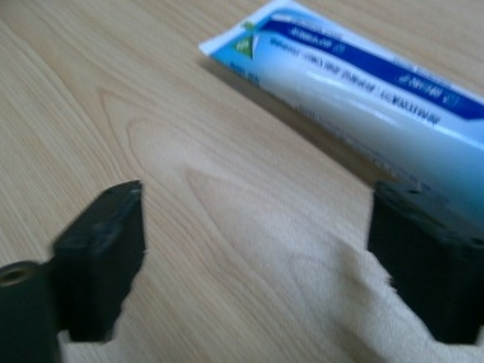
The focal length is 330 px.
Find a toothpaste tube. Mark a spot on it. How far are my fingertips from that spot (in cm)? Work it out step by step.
Where the fingertips would meet: pixel (253, 200), depth ≈ 11.2 cm
Toothpaste tube: pixel (454, 144), depth ≈ 10.5 cm
Forward = object depth − fingertip depth = 10.5 − 11.2 = -0.7 cm
Right of the fingertips ≈ 6.4 cm
Down from the fingertips ≈ -1.8 cm
Distance = √(forward² + right² + down²) = √((-0.7)² + 6.4² + (-1.8)²) = 6.7 cm
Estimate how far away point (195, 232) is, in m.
0.134
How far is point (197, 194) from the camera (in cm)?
14.1
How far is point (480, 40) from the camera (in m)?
0.160
